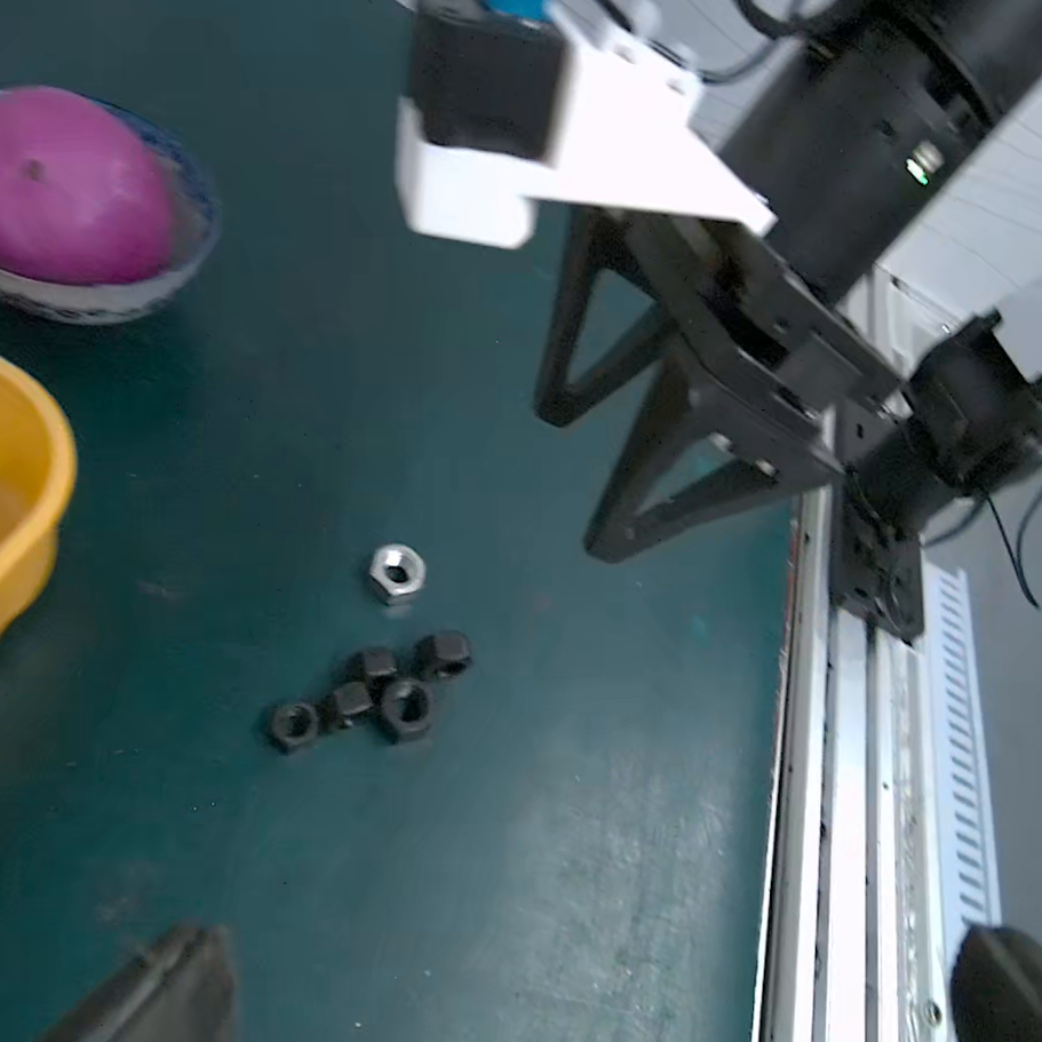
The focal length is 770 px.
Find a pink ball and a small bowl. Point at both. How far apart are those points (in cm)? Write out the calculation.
Pink ball: pixel (53, 197), depth ≈ 29.7 cm
Small bowl: pixel (61, 302), depth ≈ 31.4 cm
Offset in the image plane ≈ 3.4 cm
Depth offset = 31.4 − 29.7 = 1.7 cm
Distance = √(offset in the image plane² + depth offset²) = √(3.4² + 1.7²) = 3.8 cm
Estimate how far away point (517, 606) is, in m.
0.389
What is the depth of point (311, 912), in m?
0.286
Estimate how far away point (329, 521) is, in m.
0.368
